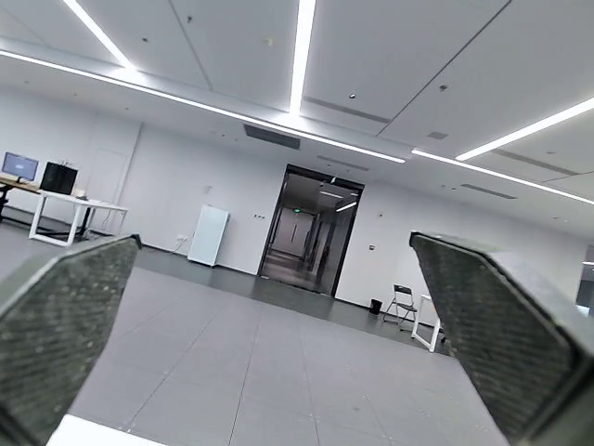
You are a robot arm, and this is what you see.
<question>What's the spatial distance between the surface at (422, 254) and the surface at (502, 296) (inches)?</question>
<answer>approx 1.1 in</answer>
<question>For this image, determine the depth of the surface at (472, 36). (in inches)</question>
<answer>80.7 in from the camera.</answer>
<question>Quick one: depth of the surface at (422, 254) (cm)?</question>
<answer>9.3 cm, roughly.</answer>
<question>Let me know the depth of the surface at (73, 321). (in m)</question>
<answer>About 0.077 m from the camera.</answer>
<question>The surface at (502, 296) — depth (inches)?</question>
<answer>Estimated at 2.7 in.</answer>
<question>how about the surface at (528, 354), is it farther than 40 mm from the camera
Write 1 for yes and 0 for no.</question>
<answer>1</answer>
